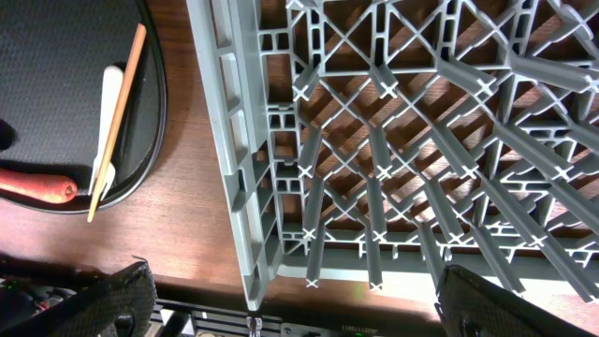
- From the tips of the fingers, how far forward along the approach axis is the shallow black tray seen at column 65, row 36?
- 24.1 centimetres
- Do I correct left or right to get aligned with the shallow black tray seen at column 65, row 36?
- Left
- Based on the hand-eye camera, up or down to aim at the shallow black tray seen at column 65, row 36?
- Up
